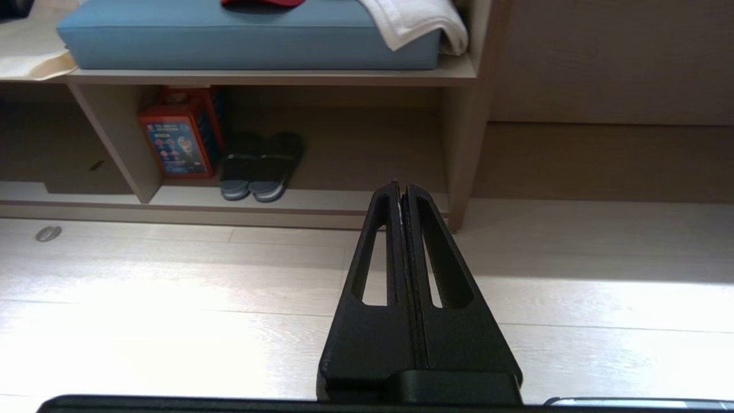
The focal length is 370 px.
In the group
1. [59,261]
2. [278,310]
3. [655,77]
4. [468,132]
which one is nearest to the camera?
[468,132]

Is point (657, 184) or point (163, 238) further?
point (657, 184)

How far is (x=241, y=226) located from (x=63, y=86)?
0.90m

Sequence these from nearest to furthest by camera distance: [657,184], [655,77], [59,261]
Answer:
[59,261]
[657,184]
[655,77]

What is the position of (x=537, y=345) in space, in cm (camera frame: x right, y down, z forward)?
(34.9, 27.7, 76.3)

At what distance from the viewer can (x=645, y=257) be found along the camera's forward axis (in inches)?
35.70

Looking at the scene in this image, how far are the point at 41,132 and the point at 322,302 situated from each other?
1.13 meters

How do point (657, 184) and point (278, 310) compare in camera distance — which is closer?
point (278, 310)

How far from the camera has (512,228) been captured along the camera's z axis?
3.220 ft

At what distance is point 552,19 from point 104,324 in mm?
1404

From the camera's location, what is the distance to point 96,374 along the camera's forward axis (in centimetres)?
73.8

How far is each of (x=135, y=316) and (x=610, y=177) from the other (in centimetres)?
131.8

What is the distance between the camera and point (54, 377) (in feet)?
2.41

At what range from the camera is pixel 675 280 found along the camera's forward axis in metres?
0.86

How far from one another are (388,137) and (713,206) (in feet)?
3.02

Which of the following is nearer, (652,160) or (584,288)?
(584,288)

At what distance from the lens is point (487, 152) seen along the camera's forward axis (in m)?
1.20

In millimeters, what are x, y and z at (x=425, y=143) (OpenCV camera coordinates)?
(174, -204, 1126)

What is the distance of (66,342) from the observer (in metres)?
0.79

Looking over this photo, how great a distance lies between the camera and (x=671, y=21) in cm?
105.2

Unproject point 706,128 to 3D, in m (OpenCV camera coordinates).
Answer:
(1.148, -0.282, 1.254)

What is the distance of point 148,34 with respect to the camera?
687 millimetres

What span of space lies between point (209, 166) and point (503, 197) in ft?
2.70
